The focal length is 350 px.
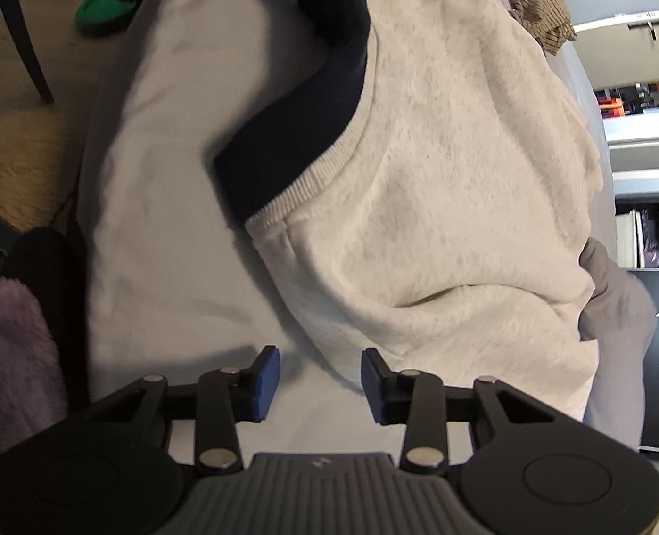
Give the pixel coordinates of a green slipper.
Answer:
(102,10)

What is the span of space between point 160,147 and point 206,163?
0.025 meters

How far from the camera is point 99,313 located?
13.8cm

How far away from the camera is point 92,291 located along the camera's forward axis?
0.137 meters

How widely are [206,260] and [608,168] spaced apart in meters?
1.699

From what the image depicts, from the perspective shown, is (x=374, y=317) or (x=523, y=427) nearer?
(x=523, y=427)

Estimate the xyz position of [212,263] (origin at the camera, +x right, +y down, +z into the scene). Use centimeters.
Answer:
(-5.7, -0.2, 16.6)

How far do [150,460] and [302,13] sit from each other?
0.820 ft

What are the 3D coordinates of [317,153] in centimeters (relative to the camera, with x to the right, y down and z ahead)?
(-0.5, -5.3, 15.9)

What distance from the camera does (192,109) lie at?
0.521 ft

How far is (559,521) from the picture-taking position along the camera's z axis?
0.034 m

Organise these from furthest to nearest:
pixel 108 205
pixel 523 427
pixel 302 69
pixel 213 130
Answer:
pixel 302 69 → pixel 213 130 → pixel 108 205 → pixel 523 427

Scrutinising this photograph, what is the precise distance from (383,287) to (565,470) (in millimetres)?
153

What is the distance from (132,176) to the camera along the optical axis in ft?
0.472

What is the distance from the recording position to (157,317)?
0.151 meters

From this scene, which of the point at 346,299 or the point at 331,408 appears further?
the point at 331,408

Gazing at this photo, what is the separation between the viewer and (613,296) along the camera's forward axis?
2.049 feet

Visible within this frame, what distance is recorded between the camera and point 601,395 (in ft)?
1.768
